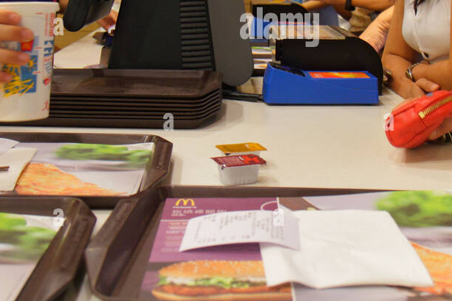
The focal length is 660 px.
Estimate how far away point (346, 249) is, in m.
0.698
